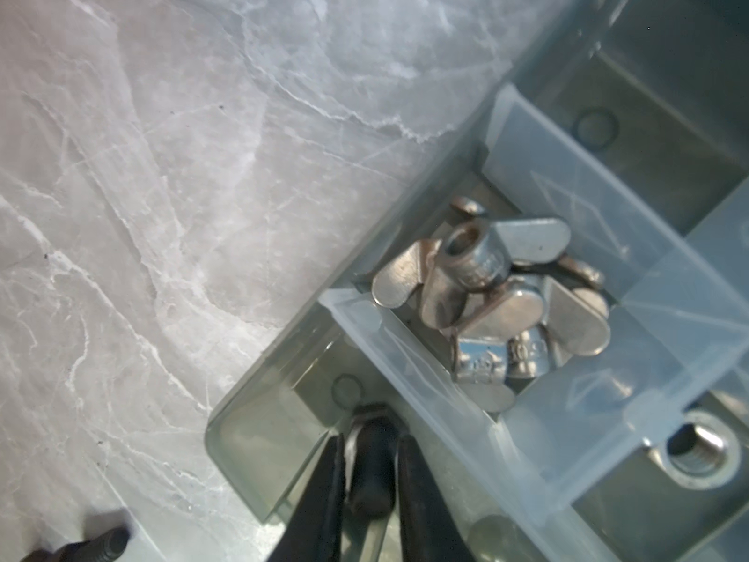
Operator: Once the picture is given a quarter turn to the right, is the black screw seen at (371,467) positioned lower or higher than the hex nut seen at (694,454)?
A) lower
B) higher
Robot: B
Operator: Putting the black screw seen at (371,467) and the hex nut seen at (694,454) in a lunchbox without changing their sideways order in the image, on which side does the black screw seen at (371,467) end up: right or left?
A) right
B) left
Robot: B
